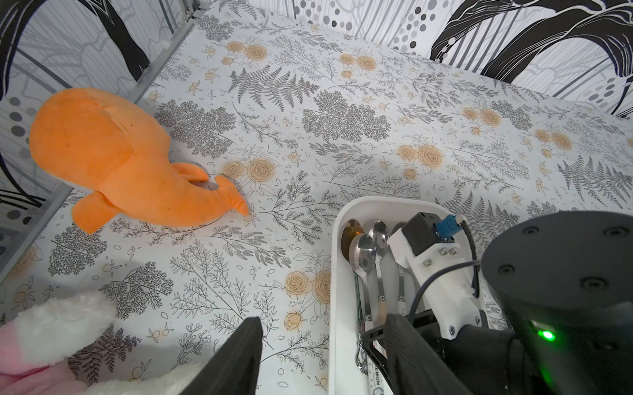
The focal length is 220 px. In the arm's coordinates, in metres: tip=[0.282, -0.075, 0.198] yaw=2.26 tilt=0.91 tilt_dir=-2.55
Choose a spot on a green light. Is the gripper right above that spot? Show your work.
Green light: pixel (548, 334)
Where the gripper would land: (300, 314)
Gap right in the image ≈ 0.092 m
Gap up in the image ≈ -0.005 m
Image right, in the arm's axes = (cos(yaw), sin(yaw)) = (cos(2.26), sin(2.26)) = (-0.636, 0.772)
Image up, in the arm's axes = (-sin(yaw), cos(yaw)) = (-0.772, -0.636)
Move = gap right × image right + gap up × image up = 0.092 × (-0.636, 0.772) + (-0.005) × (-0.772, -0.636) = (-0.055, 0.074) m
Goal = tip + move = (0.282, -0.075) + (-0.055, 0.074) = (0.227, -0.001) m
Length of the move = √((-0.055)² + 0.074²) = 0.092 m
Lined up (within 0.02 m)? 0.092 ≥ 0.02, so no
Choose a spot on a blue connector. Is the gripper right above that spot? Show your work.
Blue connector: pixel (445, 227)
Where the gripper would land: (300, 314)
Gap right in the image ≈ 0.121 m
Gap up in the image ≈ 0.066 m
Image right, in the arm's axes = (cos(yaw), sin(yaw)) = (cos(2.26), sin(2.26)) = (-0.636, 0.772)
Image up, in the arm's axes = (-sin(yaw), cos(yaw)) = (-0.772, -0.636)
Move = gap right × image right + gap up × image up = 0.121 × (-0.636, 0.772) + 0.066 × (-0.772, -0.636) = (-0.128, 0.051) m
Goal = tip + move = (0.282, -0.075) + (-0.128, 0.051) = (0.154, -0.024) m
Length of the move = √((-0.128)² + 0.051²) = 0.138 m
Lined up (within 0.02 m)? 0.138 ≥ 0.02, so no
